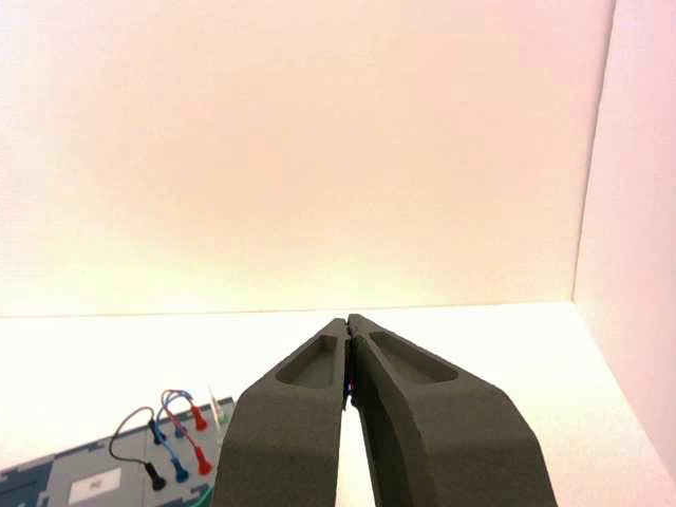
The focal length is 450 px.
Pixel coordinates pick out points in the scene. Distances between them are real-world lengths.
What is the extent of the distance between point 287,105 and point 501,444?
610 mm

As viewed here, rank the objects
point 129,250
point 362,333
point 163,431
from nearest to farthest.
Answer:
point 362,333 → point 163,431 → point 129,250

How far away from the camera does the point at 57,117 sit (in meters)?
0.676

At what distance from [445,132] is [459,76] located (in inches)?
2.89

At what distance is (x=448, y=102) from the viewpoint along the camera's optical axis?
600 millimetres

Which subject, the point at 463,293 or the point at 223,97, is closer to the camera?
the point at 223,97

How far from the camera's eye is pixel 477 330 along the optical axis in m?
0.695

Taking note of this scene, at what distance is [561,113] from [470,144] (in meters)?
0.117

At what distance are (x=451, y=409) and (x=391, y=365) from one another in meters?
0.021

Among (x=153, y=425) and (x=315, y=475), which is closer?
(x=315, y=475)

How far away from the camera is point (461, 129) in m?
0.613

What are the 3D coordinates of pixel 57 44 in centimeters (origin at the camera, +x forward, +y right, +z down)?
(62.4, -40.2, -30.0)

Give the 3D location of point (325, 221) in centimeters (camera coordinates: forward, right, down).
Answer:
(70.4, -1.9, -5.0)

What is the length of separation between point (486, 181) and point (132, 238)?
0.585 m

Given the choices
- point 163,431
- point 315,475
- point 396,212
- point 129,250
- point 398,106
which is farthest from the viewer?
point 129,250

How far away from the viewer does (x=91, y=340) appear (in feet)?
2.604

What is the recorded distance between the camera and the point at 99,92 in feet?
2.131

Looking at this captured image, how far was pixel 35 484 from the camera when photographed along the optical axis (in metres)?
0.449

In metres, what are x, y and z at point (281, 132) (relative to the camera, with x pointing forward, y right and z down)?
(0.645, -0.082, -0.175)

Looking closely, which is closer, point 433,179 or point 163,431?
point 163,431

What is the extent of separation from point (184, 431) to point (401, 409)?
474 mm

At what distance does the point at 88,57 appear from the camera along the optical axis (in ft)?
2.057

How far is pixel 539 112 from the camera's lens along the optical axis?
592mm
